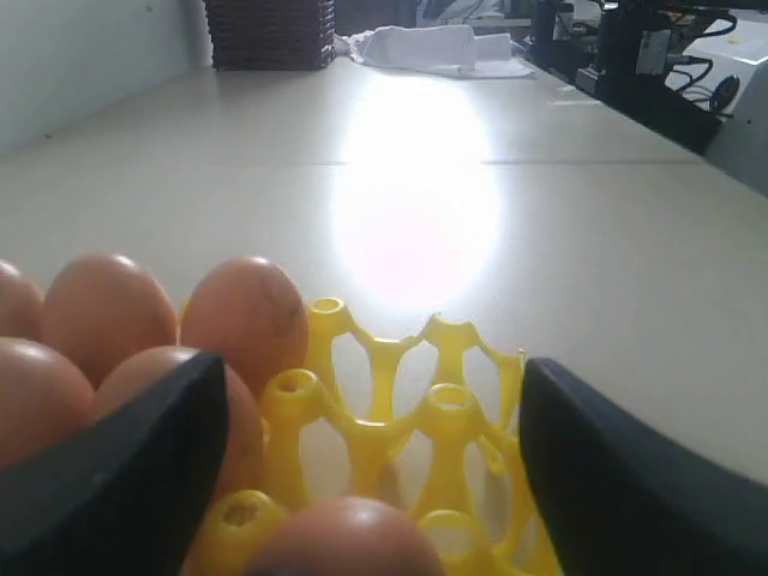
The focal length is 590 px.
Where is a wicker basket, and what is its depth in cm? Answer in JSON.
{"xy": [270, 29], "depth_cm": 115.9}
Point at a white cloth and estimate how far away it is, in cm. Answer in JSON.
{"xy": [420, 49], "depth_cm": 121.6}
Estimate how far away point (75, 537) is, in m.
0.063
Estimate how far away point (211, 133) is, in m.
0.732
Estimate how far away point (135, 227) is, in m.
0.471
